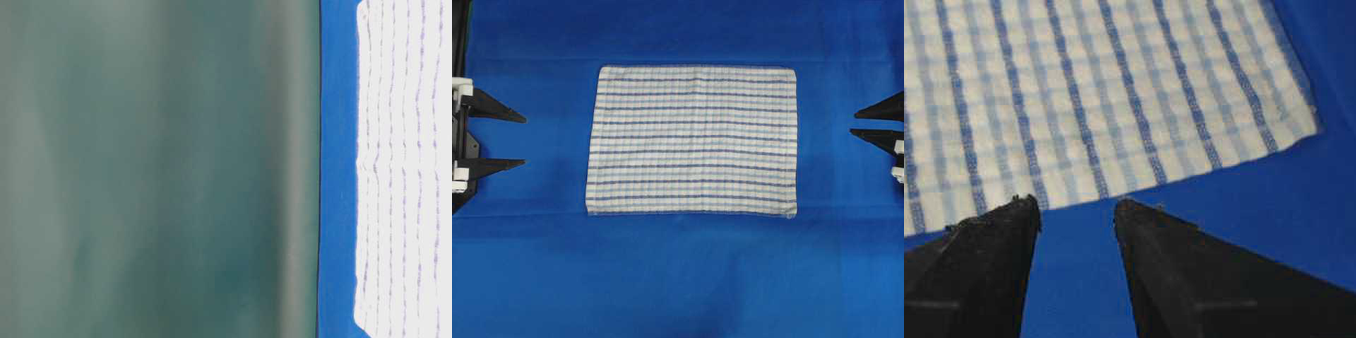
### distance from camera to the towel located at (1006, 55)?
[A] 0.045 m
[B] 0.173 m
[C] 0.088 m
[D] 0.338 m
[D]

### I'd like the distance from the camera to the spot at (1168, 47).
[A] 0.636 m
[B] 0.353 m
[B]

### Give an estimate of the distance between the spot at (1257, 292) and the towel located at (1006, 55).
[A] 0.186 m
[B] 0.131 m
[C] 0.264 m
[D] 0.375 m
[C]

